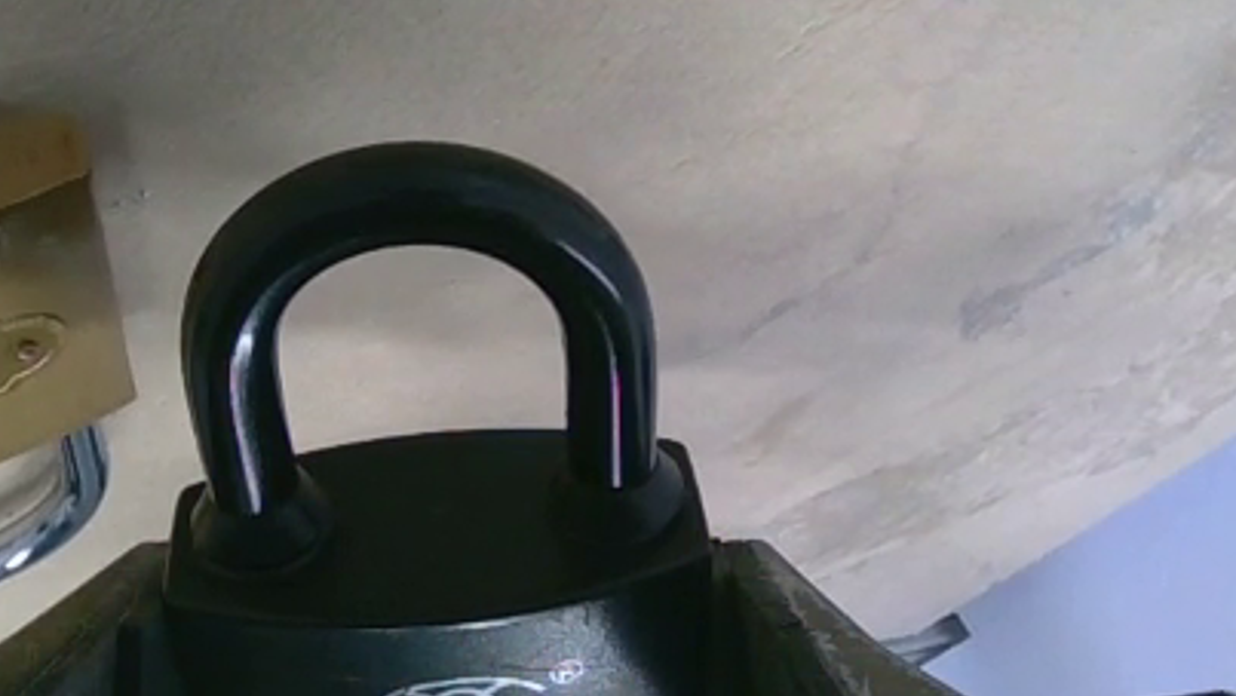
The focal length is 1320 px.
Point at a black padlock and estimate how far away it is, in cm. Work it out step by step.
Position in the image: (455, 666)
Opposite edges: (179, 512), (706, 531)
Apparent size = sqrt((706 - 179)^2 + (531 - 512)^2) = 527 px
Physical size ≈ 5.1 cm
Distance = focal length * physical size / apparent size = 1320 * 5.1 / 527 = 12.8 cm
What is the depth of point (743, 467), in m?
0.356
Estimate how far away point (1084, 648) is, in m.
0.697
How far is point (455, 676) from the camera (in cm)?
11.9
